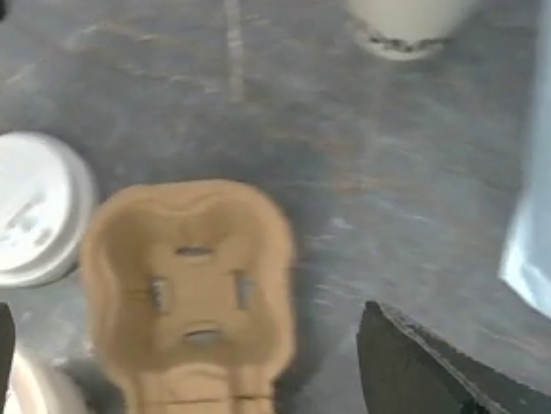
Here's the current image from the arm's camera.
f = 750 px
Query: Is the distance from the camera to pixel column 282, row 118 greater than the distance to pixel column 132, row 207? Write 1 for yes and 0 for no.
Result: 1
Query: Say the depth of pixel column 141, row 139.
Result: Roughly 0.425 m.
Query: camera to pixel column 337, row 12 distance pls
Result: Roughly 0.439 m.
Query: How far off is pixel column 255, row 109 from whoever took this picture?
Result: Roughly 0.426 m.
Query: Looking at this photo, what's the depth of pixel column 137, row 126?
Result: Roughly 0.427 m.
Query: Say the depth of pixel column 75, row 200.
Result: Roughly 0.394 m.
